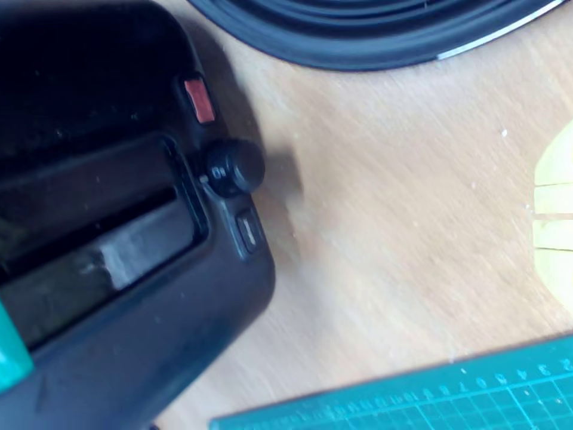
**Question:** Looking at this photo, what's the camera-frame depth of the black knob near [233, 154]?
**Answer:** Measured from the camera, the black knob near [233, 154] is 0.266 m away.

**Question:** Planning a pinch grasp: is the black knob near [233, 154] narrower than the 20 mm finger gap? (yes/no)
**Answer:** No

